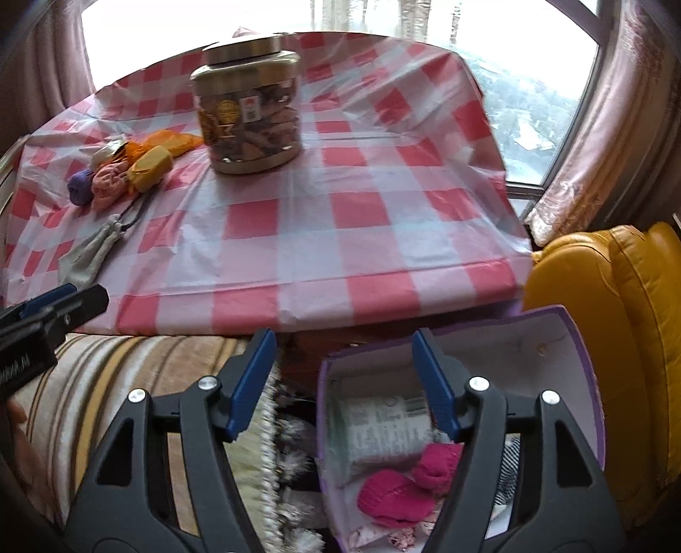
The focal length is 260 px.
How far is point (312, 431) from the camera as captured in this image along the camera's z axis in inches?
7.18

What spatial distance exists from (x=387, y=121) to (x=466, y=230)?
24.1 centimetres

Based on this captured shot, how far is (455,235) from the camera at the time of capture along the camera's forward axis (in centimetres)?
24.8

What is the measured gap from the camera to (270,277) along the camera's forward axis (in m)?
0.21

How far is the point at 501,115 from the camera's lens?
2.843 ft

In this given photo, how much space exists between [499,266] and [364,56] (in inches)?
20.42

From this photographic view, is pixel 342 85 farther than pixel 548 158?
No

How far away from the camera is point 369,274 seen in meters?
0.22

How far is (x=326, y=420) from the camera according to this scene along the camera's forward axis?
17.8 cm

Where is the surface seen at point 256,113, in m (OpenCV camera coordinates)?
(-0.094, -0.163, 0.236)

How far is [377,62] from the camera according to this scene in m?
0.41

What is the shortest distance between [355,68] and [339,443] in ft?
2.08

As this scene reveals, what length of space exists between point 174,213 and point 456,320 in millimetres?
322

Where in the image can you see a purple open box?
[566, 336]

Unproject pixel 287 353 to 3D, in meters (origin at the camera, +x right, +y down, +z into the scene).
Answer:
(-0.049, 0.076, 0.216)

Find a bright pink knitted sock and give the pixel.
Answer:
[392,496]

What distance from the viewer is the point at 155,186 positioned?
286 millimetres

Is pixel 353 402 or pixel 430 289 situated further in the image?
pixel 353 402

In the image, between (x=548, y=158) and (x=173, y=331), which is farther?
(x=548, y=158)
